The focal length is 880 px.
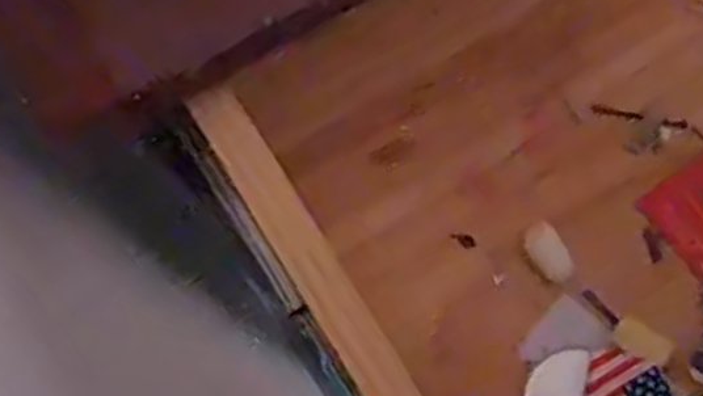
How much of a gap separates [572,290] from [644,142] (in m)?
0.080

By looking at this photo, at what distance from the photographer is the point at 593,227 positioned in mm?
383

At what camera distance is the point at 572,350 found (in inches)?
14.41

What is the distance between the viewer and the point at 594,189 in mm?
387

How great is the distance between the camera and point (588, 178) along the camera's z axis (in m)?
0.389

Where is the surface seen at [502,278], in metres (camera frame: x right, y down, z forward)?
(0.067, 0.036, 0.383)

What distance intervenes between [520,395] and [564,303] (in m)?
0.045

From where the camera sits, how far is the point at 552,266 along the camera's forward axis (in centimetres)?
37.8

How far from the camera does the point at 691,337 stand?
0.364m

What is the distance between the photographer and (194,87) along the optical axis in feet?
1.108

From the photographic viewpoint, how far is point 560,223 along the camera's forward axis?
384 mm

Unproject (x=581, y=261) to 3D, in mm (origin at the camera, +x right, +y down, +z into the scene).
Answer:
(102, 28, 378)

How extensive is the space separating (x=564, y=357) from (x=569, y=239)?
0.053m

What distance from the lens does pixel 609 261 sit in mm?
378

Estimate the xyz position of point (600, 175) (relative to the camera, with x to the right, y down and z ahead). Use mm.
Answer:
(113, -11, 390)
